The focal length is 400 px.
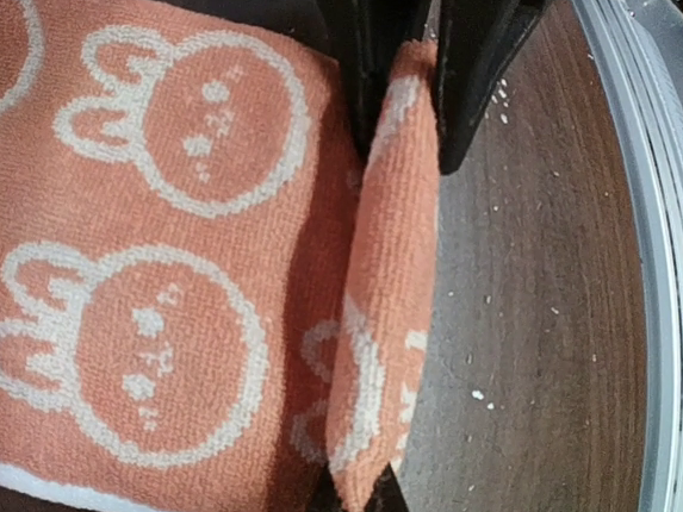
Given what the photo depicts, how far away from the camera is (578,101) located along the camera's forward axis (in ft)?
0.627

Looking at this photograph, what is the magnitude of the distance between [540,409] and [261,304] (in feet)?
0.361

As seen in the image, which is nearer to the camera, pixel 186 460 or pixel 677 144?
pixel 186 460

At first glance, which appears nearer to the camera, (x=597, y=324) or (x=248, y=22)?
(x=248, y=22)

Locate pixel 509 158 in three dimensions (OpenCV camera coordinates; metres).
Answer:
(0.069, -0.041, 0.153)

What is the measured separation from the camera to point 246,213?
0.096 metres

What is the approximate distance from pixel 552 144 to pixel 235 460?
18.2 cm

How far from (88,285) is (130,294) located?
11 millimetres

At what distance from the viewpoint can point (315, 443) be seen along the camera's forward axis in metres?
0.089

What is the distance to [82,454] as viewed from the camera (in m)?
0.068

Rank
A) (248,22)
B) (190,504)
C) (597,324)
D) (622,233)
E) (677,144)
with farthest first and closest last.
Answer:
1. (677,144)
2. (622,233)
3. (597,324)
4. (248,22)
5. (190,504)

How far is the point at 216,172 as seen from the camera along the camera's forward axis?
9.6cm

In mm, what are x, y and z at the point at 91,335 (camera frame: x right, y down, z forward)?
(-56, 17, 76)

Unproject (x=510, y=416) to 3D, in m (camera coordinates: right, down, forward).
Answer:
(0.059, 0.056, 0.124)

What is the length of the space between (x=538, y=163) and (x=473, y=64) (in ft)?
0.317

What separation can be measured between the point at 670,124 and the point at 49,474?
0.422 meters

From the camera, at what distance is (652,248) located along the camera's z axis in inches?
7.56

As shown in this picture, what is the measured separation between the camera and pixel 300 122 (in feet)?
0.349

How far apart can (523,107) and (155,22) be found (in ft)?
0.515

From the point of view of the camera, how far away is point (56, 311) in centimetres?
7.5

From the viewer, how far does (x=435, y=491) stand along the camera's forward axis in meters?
0.108

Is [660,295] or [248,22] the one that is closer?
[248,22]

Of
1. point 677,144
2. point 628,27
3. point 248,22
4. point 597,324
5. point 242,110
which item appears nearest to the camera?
point 242,110
